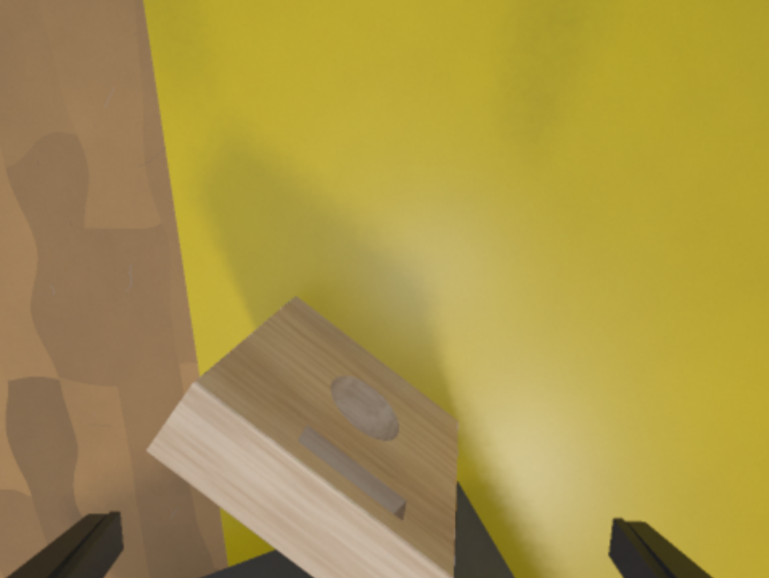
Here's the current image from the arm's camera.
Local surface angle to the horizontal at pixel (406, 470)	90°
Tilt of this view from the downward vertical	17°
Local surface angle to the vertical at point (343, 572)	90°
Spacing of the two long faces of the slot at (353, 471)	0.9 cm
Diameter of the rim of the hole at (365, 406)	3.0 cm
